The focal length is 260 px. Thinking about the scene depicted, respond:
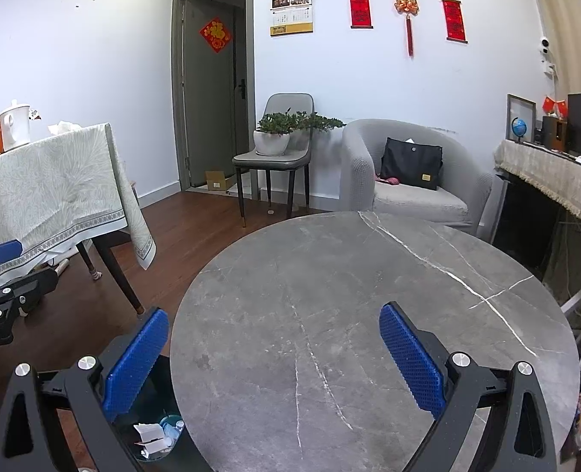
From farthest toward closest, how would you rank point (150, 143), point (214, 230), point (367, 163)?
point (150, 143), point (214, 230), point (367, 163)

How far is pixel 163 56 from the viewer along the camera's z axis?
1.727m

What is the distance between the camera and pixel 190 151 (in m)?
2.319

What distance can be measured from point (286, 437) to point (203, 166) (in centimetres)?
263.0

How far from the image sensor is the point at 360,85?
1426 millimetres

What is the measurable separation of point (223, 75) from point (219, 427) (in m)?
2.851

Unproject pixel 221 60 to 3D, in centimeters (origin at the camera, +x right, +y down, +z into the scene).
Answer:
(-67.8, -178.6, 218.3)

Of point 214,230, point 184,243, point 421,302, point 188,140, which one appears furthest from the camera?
point 188,140

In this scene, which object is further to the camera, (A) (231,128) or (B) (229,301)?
(A) (231,128)

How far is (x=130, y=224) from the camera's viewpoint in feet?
2.051

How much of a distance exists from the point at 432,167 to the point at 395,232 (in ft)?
3.274

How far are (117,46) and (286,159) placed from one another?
65.10 inches

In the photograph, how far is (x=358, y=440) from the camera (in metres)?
0.129

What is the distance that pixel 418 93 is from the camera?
4.282 feet

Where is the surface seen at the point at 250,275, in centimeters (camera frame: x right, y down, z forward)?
(-4.5, 4.6, 29.9)

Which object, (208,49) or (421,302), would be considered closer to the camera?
(421,302)

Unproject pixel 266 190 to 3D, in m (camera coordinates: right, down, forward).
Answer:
(-0.181, -0.349, 2.002)

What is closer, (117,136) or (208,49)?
(117,136)

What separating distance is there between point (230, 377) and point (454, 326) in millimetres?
213

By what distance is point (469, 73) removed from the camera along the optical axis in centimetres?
109.8

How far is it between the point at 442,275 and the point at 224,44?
2858 mm

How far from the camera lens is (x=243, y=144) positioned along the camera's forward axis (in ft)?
9.142

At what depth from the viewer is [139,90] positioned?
1648 millimetres
